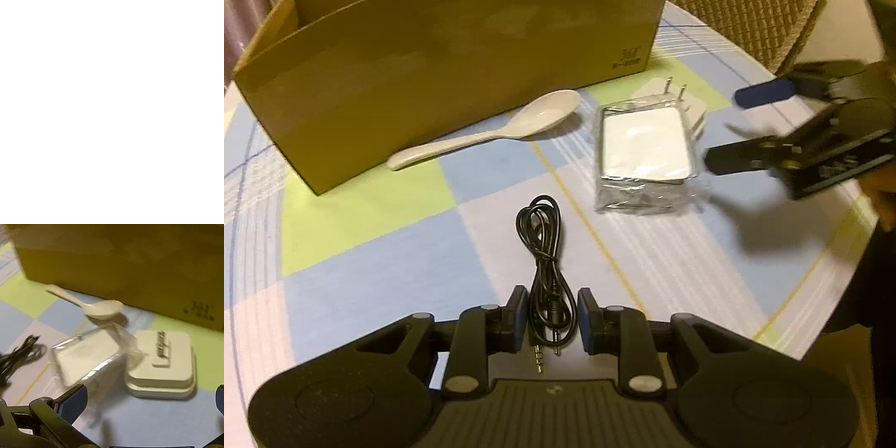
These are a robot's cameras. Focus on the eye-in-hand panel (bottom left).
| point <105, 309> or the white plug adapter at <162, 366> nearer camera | white plug adapter at <162, 366> |
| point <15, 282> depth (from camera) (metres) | 0.367 |
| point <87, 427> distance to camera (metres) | 0.184 |
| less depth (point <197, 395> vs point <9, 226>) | point <197, 395> |
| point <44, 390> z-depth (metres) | 0.215 |
